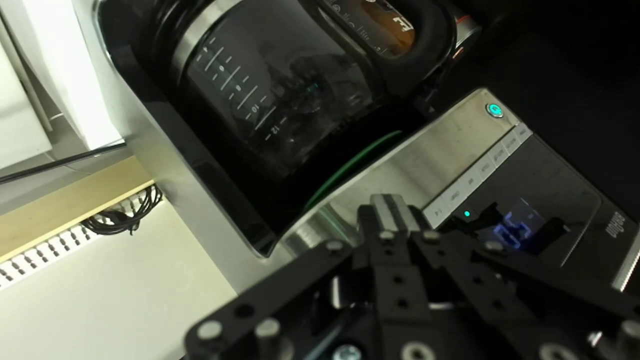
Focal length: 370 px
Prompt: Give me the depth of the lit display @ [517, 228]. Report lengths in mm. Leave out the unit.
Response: 193

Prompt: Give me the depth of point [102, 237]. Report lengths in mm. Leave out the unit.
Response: 501

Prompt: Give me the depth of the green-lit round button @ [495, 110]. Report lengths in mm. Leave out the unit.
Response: 238

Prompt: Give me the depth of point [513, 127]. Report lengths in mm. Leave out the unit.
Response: 234

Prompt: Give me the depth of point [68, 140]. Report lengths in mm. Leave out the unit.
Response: 545

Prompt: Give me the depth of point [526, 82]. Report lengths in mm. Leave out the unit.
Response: 555

